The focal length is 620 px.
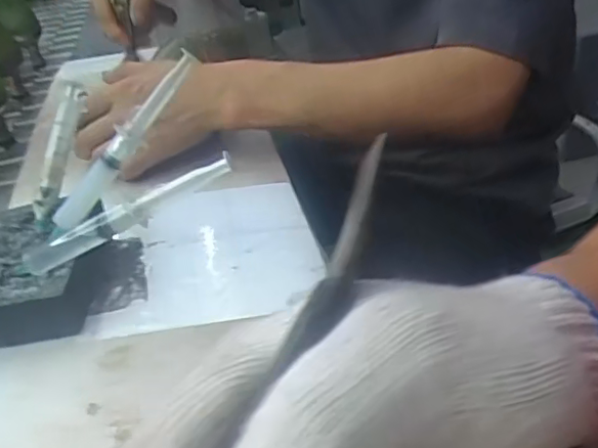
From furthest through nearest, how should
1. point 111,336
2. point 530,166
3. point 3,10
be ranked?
point 3,10
point 530,166
point 111,336

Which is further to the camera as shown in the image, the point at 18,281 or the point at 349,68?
the point at 349,68

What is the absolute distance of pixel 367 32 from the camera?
74.0 centimetres

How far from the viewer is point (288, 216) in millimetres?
488

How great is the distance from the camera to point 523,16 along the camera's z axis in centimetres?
53.8

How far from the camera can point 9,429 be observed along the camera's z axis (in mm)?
333

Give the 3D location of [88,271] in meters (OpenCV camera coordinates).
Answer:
(-0.149, 0.034, 0.437)

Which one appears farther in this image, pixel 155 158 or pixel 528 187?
pixel 528 187

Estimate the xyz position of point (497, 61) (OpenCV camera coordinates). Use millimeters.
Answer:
(172, -141, 535)

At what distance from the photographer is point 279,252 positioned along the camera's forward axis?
45.2 centimetres

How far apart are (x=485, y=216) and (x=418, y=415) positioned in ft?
2.264

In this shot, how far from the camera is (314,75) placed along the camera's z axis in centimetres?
55.1

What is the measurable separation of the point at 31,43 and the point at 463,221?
81.3 cm

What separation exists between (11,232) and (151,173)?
0.482ft

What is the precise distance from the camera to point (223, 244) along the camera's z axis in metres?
0.454

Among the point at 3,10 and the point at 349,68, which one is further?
the point at 3,10

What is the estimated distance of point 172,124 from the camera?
1.780ft

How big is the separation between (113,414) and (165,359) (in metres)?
0.043

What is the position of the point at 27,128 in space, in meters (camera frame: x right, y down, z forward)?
(-0.387, -0.136, 0.877)

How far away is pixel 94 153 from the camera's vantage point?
57.3cm

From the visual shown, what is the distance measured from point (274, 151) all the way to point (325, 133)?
0.172 ft

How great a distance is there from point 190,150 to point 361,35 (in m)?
0.300

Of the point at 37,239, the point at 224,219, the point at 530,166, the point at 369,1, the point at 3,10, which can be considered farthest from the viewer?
the point at 3,10
